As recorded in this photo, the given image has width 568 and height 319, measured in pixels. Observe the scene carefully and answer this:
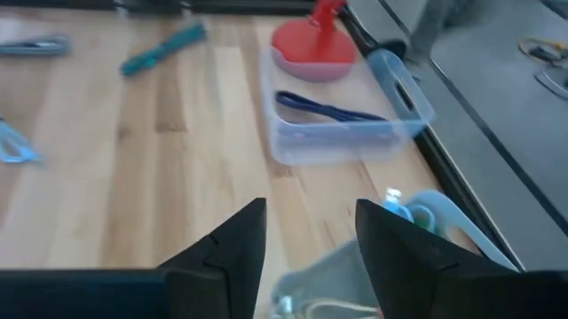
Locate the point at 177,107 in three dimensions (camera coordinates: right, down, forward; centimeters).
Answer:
(-14.2, -7.1, 38.1)

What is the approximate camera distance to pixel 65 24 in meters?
0.444

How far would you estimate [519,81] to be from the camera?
2.253 meters

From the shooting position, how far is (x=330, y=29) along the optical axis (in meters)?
0.474

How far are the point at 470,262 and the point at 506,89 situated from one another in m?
2.734

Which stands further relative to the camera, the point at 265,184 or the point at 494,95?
the point at 494,95

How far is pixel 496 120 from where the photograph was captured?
1.935 meters

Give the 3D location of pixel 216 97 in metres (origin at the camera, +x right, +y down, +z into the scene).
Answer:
(-0.095, -0.088, 0.404)

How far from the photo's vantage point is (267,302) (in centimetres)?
26.1

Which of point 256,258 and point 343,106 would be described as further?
point 343,106

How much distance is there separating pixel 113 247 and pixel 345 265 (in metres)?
0.225

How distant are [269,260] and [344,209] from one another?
10.6 centimetres

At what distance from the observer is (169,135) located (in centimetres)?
35.4

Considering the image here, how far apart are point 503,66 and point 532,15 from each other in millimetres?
1296

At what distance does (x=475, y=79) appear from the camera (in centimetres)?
218.7

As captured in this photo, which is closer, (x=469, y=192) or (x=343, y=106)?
(x=469, y=192)

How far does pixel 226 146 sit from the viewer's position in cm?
35.7
